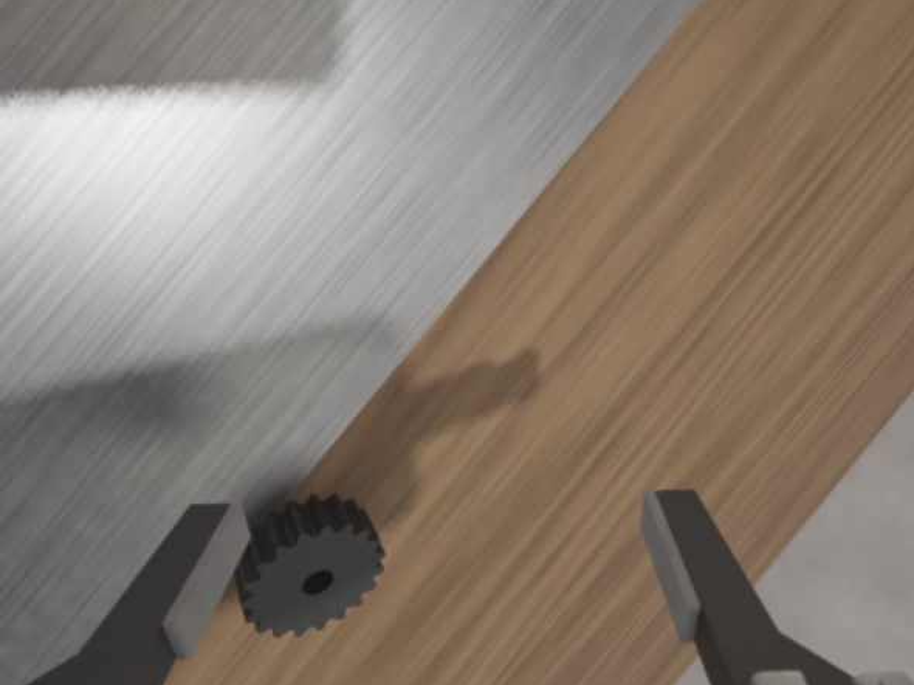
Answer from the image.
What planar nudge makes the fingers point straight at the gear?
Getting the TCP in line with the gear takes 37 millimeters left and 28 millimeters down.
What is the remaining forward travel for the fingers to reach the gear?
The approach-axis offset between the TCP and the gear is 16 millimeters.
In the wrist camera image, what side-to-side and up-down translation aligns the tool tip with the point at (x=648, y=684)?
The alignment correction needed for the point at (x=648, y=684) in the end effector's frame is 108 millimeters right and 264 millimeters down.
In order to align with the point at (x=913, y=357), should the arm translate left or right?
In the photo, the point at (x=913, y=357) is found to the right of the gripper.
What is the forward (approach-axis) distance from the jaw tips to the point at (x=648, y=684)?
For the fingertips to be even with the point at (x=648, y=684), the arm must advance 124 millimeters.
how far in front of the tool tip is the point at (x=913, y=357), along the approach
The axial distance from the jaws to the point at (x=913, y=357) is 211 millimeters.
